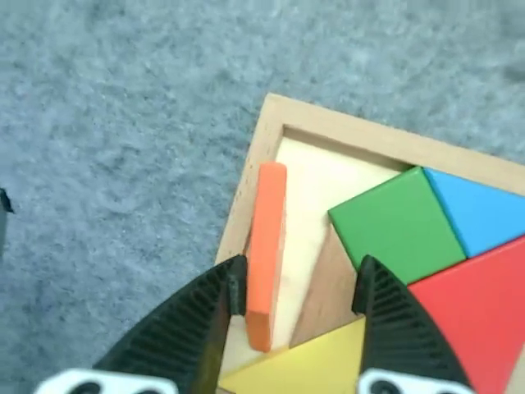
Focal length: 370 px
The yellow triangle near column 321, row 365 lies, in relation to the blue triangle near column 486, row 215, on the left side of it in the image.
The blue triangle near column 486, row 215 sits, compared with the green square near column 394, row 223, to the right in the photo.
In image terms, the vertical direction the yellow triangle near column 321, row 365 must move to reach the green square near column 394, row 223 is up.
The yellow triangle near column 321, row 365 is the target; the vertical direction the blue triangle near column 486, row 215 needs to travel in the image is down.
